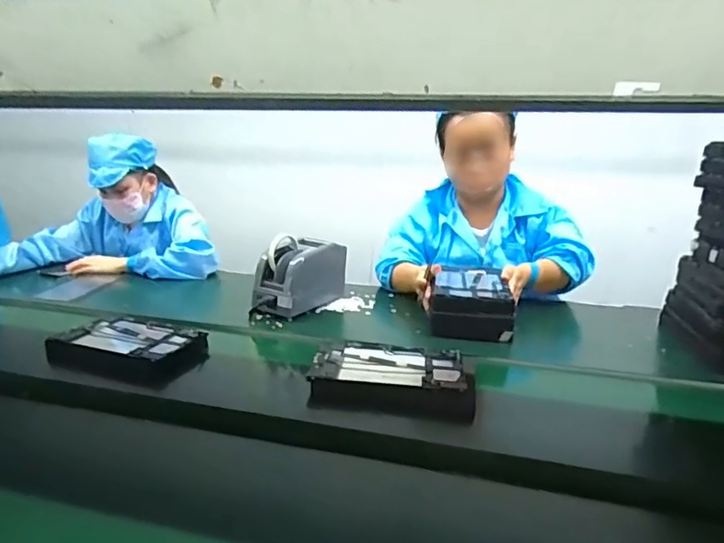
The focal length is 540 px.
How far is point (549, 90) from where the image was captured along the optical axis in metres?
0.259

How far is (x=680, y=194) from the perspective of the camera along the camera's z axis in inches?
59.27

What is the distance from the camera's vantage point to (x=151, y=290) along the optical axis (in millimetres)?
1388

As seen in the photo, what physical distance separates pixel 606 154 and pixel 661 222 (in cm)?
24.4

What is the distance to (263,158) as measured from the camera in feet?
6.843

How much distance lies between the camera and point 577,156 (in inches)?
64.68

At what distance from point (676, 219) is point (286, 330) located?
111.9cm

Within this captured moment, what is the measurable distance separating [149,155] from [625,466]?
4.654 ft

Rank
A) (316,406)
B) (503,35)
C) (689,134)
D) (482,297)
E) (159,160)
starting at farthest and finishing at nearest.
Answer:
1. (159,160)
2. (689,134)
3. (482,297)
4. (316,406)
5. (503,35)

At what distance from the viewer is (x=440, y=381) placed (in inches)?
31.93

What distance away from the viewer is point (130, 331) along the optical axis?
3.195ft

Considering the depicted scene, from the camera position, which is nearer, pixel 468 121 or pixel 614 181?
pixel 468 121

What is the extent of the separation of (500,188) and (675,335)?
18.35 inches

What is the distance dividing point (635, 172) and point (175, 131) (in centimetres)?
144.8

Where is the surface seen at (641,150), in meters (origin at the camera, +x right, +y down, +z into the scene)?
(0.754, -0.322, 1.548)

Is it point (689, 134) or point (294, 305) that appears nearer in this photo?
point (294, 305)

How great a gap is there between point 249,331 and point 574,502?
667mm

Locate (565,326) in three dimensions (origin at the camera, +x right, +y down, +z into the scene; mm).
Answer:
(449, 125, 1228)

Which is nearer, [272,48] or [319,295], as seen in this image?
[272,48]

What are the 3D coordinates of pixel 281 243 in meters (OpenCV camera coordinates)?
(-0.171, -0.057, 1.125)

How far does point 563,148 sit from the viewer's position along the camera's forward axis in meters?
1.645

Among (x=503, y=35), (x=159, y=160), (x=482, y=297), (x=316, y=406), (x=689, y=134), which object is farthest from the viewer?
(x=159, y=160)

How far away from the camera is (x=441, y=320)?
103.4 centimetres
